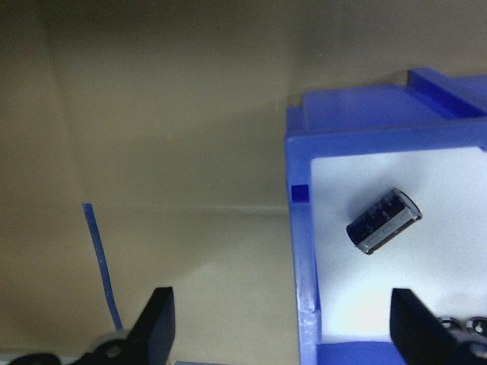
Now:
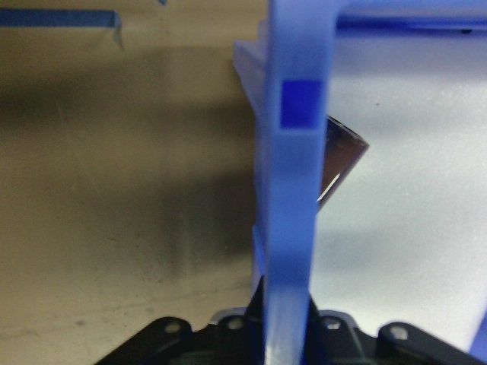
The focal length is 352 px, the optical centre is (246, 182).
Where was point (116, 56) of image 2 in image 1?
out of view
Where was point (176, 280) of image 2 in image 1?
out of view
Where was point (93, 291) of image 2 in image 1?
out of view
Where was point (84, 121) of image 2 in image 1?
out of view
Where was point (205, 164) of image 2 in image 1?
out of view
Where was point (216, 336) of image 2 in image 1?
on the gripper
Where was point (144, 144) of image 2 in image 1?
out of view
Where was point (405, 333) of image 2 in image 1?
on the gripper
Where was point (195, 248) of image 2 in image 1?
out of view
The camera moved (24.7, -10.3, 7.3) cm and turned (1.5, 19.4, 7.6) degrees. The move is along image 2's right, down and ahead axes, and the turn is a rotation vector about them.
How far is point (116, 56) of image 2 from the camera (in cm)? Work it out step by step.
Same point in image 1: out of view, so can't triangulate
Estimated depth ~ 22.7 cm
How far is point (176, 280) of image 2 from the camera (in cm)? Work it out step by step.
Same point in image 1: out of view, so can't triangulate
Estimated depth ~ 31.3 cm
